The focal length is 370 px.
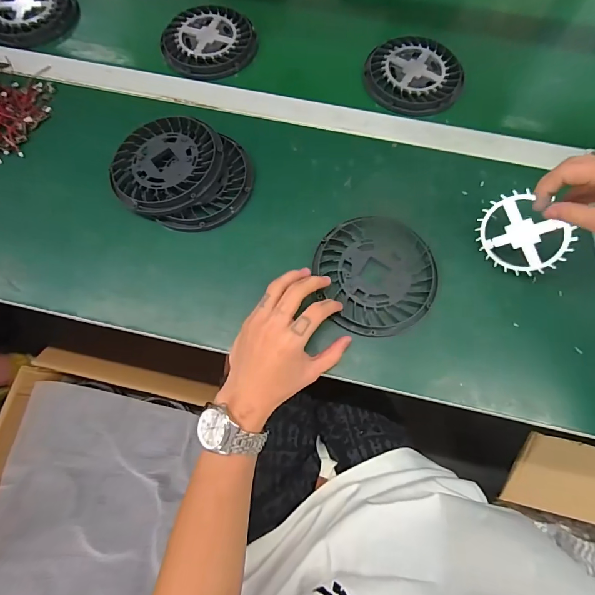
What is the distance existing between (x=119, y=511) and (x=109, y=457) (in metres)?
0.102

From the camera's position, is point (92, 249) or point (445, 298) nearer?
point (445, 298)

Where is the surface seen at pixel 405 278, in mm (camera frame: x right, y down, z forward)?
(117, -22, 387)

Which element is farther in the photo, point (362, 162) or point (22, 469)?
point (22, 469)

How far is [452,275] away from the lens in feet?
1.294

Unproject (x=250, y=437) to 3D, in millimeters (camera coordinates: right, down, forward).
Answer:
(-42, 126, 344)

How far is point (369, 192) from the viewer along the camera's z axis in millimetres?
432

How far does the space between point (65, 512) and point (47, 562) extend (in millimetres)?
76

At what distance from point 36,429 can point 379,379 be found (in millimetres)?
707

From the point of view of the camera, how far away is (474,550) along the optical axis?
34.9 centimetres

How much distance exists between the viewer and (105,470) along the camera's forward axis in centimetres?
70.8

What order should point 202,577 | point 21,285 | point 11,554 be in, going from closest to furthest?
point 202,577
point 21,285
point 11,554

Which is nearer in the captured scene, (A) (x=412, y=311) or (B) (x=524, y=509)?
(A) (x=412, y=311)

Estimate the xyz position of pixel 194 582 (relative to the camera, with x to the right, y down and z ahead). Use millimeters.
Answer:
(-87, 241, 333)

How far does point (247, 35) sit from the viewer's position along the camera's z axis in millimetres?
500

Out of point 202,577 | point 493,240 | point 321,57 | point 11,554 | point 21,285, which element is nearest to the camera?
point 202,577

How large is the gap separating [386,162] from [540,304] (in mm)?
238

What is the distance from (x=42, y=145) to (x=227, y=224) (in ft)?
0.926

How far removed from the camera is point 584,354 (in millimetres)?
367

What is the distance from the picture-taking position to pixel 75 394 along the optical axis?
2.493ft

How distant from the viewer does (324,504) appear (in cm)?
43.9

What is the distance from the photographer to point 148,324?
1.318 feet

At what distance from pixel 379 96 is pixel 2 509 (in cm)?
93.8
